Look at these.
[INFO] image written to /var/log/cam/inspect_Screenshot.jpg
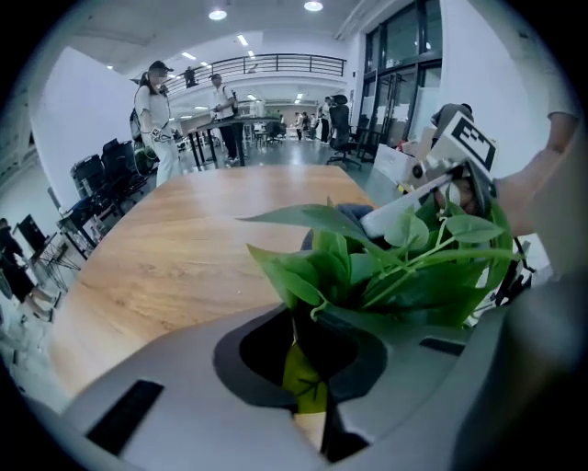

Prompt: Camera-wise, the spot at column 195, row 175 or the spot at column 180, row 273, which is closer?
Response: spot at column 180, row 273

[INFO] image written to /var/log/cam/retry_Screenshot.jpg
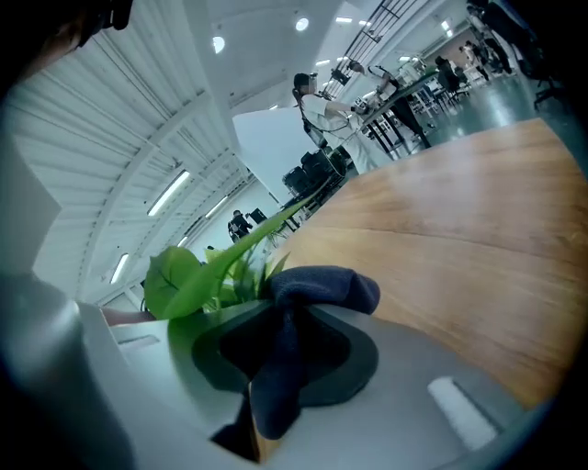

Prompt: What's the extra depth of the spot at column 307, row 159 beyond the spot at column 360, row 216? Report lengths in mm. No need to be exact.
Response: 2742

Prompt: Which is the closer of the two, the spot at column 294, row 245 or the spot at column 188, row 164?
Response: spot at column 294, row 245

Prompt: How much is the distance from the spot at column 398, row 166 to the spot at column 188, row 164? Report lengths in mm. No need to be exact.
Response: 3603

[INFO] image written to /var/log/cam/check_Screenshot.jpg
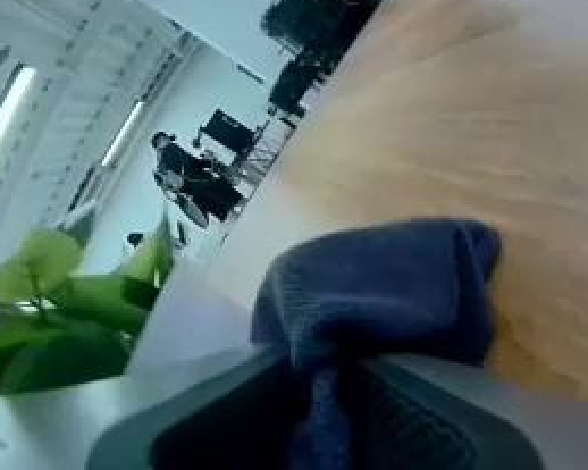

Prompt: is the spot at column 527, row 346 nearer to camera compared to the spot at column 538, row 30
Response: Yes

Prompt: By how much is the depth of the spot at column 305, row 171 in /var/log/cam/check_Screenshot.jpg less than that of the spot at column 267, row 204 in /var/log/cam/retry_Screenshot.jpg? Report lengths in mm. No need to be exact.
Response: 4508

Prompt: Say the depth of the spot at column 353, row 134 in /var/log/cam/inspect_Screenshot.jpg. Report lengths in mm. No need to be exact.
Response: 4049

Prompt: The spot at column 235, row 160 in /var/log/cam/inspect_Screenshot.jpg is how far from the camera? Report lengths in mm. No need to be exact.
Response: 2876

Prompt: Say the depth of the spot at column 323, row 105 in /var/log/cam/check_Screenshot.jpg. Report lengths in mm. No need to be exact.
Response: 693

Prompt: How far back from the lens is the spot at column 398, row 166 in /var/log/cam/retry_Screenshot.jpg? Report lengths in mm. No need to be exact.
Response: 469

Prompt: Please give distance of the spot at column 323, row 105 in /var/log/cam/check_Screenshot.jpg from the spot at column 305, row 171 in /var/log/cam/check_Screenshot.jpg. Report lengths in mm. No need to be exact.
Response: 270

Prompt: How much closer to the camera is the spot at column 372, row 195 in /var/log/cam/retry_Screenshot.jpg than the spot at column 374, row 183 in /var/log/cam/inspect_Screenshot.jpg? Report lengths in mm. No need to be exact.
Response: 1585

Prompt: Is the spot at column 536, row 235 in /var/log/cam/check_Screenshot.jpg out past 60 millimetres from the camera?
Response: Yes

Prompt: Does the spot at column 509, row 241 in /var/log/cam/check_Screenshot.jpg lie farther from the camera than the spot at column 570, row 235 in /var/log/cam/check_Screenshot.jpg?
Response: Yes

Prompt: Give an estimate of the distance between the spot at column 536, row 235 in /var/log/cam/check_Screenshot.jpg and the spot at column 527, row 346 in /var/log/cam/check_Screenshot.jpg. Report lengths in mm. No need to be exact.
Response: 41

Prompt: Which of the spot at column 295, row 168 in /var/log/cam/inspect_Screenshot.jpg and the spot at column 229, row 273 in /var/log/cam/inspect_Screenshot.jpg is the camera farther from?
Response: spot at column 295, row 168 in /var/log/cam/inspect_Screenshot.jpg

